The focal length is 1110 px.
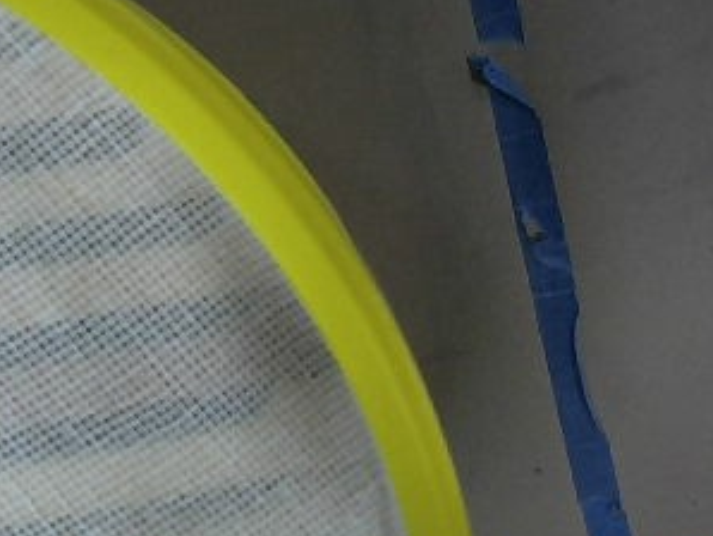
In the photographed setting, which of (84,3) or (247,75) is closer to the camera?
(84,3)

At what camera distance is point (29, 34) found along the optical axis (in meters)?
0.139

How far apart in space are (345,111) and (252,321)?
0.321ft

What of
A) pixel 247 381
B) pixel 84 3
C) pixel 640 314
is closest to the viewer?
pixel 84 3

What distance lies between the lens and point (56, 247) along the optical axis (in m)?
0.150

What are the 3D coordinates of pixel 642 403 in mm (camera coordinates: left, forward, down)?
(-66, 257, 31)

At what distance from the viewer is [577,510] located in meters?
0.261

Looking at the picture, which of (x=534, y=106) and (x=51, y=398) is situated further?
(x=534, y=106)

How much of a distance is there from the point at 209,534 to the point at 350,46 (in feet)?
0.380

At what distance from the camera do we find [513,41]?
239mm

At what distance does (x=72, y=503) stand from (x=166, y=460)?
1.5 cm

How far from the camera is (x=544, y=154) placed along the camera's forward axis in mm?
245

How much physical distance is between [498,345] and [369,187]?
0.153ft

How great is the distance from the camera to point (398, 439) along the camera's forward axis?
4.94 inches

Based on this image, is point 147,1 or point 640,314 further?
point 640,314

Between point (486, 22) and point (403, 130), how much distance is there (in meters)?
0.029

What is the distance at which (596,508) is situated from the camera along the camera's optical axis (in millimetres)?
262

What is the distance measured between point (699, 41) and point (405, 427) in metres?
0.152

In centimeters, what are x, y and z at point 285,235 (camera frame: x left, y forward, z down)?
(0.8, 12.0, -0.3)

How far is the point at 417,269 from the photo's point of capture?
0.247 meters

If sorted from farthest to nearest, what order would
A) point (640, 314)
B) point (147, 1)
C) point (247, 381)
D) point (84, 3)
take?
point (640, 314) → point (147, 1) → point (247, 381) → point (84, 3)

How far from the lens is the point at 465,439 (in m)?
0.256

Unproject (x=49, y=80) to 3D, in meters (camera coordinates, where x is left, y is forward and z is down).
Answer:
(0.039, 0.141, -0.024)
